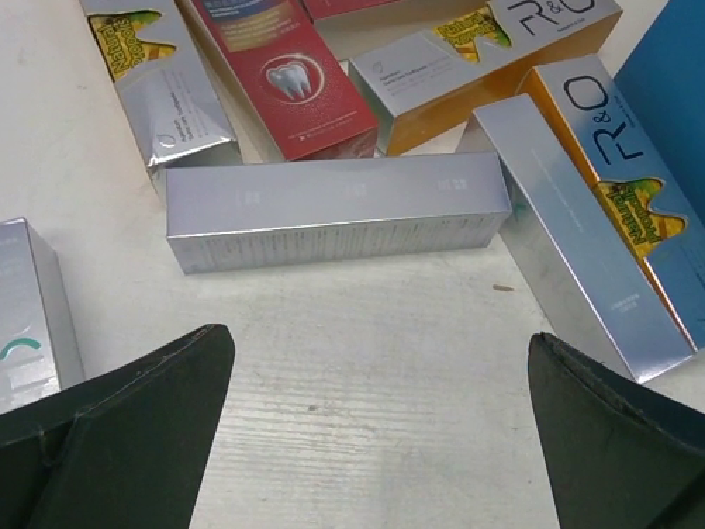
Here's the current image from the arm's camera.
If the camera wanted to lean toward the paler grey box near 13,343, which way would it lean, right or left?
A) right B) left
B) left
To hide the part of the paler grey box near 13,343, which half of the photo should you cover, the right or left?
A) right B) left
B) left
